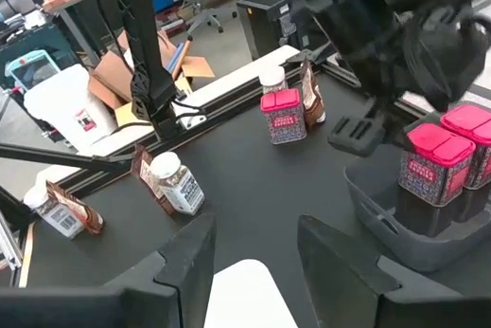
> To tow the box @ (484, 127) closer to the centre of the photo, which side of it should the rope be tied to, right or left?
Left
> Is it true that the white cap @ (166, 161) is anywhere but the right half of the image?
Yes
